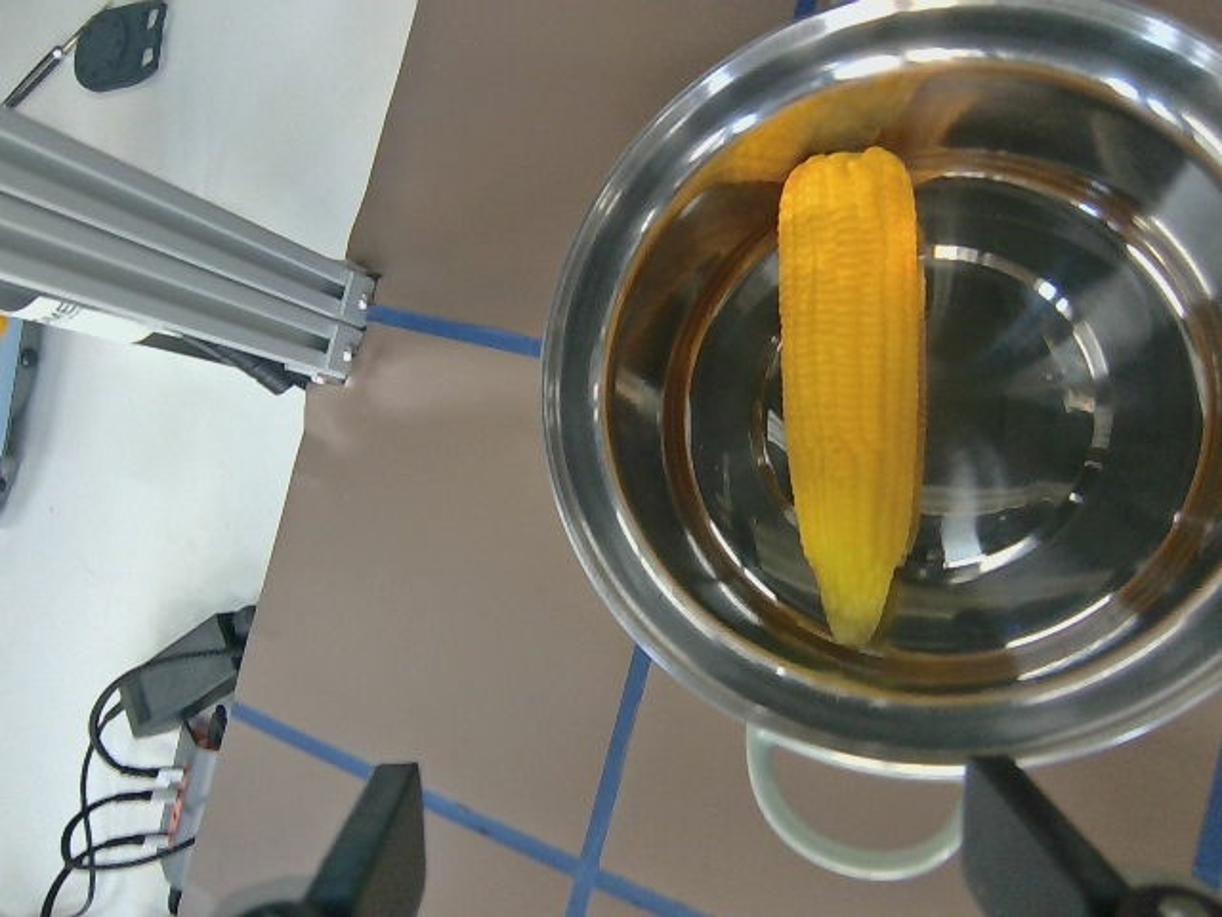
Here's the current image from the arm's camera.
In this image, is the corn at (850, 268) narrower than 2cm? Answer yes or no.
No
